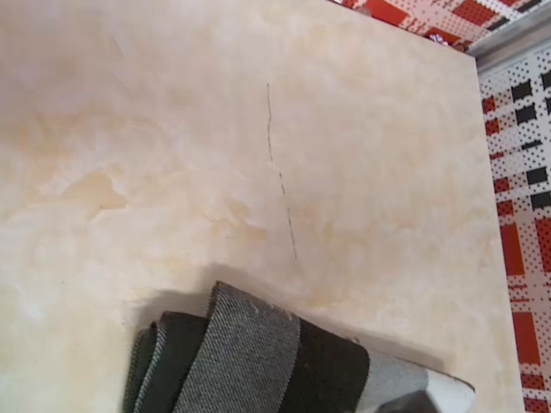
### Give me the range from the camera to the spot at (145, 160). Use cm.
The image puts the spot at (145, 160) at a depth of 28.0 centimeters.

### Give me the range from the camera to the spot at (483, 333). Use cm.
The image puts the spot at (483, 333) at a depth of 51.7 centimeters.

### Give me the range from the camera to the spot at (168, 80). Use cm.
The image puts the spot at (168, 80) at a depth of 30.7 centimeters.

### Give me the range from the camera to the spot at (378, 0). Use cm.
The image puts the spot at (378, 0) at a depth of 52.2 centimeters.

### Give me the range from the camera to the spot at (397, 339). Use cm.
The image puts the spot at (397, 339) at a depth of 41.5 centimeters.

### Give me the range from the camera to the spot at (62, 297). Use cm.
The image puts the spot at (62, 297) at a depth of 22.2 centimeters.

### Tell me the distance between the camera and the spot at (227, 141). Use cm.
The distance between the camera and the spot at (227, 141) comes out to 33.1 centimeters.

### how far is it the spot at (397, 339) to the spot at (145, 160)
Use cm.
The segment joining the spot at (397, 339) and the spot at (145, 160) has a length of 29.3 centimeters.

